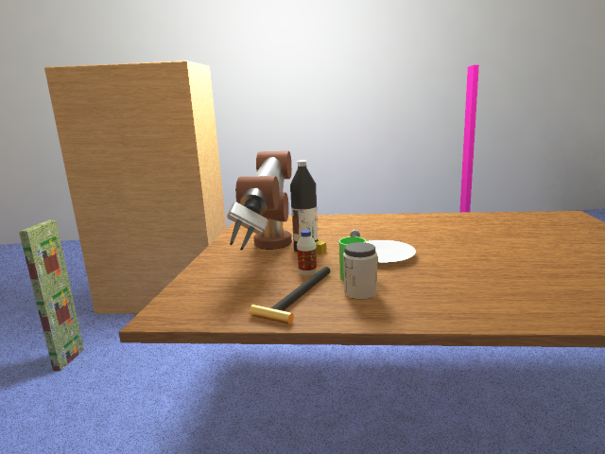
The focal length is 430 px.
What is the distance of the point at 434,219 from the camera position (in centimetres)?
179.7

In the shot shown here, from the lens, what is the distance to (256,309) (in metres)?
1.043

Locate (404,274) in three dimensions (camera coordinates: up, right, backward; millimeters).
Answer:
(-141, 301, -1253)

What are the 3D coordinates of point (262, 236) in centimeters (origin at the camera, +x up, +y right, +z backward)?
(-3.6, -14.4, -157.0)

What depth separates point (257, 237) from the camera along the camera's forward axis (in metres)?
1.562

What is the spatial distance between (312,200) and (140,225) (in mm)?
1274

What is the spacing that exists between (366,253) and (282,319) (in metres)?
0.264

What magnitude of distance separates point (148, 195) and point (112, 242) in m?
0.357

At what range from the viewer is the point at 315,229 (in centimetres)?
147.4

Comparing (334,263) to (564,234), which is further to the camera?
(564,234)

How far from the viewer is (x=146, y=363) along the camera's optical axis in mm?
2011

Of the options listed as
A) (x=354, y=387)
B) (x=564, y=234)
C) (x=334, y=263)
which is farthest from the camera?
(x=354, y=387)

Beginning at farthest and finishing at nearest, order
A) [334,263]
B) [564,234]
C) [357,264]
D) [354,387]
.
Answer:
[354,387]
[564,234]
[334,263]
[357,264]

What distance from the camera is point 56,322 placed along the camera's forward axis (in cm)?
197.0

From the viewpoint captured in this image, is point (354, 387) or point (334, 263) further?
point (354, 387)

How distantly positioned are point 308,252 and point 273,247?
28.6 cm

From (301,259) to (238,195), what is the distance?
0.274 metres

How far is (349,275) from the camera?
1.100 meters

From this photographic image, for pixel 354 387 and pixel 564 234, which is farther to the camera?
pixel 354 387

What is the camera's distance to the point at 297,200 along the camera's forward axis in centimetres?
143.4

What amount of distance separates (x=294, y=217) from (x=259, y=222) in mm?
237

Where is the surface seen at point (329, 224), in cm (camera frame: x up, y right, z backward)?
(1.0, 11.5, -180.8)

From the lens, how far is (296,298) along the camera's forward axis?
1112 mm
